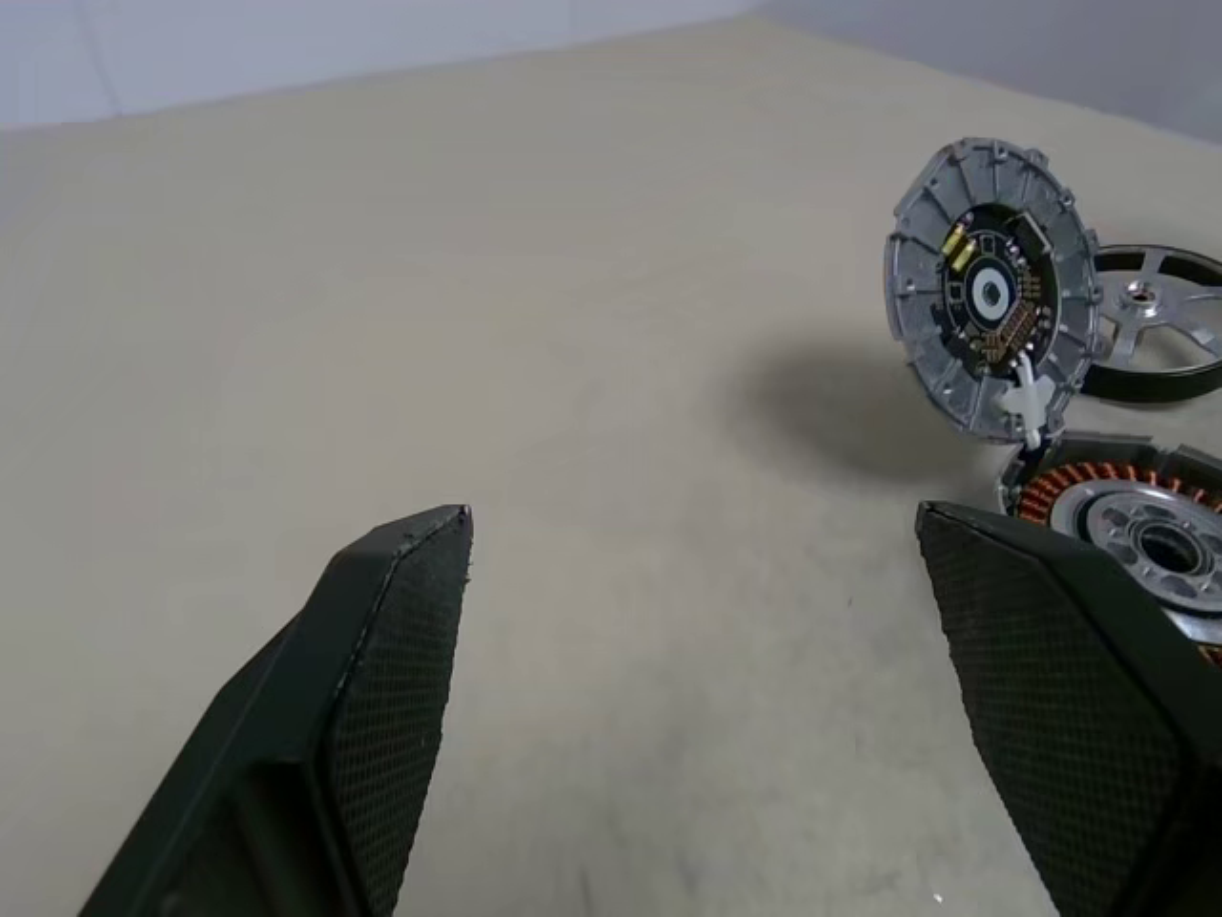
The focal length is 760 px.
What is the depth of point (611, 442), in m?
0.264
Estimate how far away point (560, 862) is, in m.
0.162
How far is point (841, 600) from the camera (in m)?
0.220
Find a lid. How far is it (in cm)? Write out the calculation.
Location: (995, 295)
Edge pixels: (992, 140), (992, 440)
Size in pixels = 440 − 140 = 300 px
Actual size ≈ 9.0 cm
Distance = focal length × actual size ÷ size in pixels = 760 × 9.0 ÷ 300 = 22.8 cm
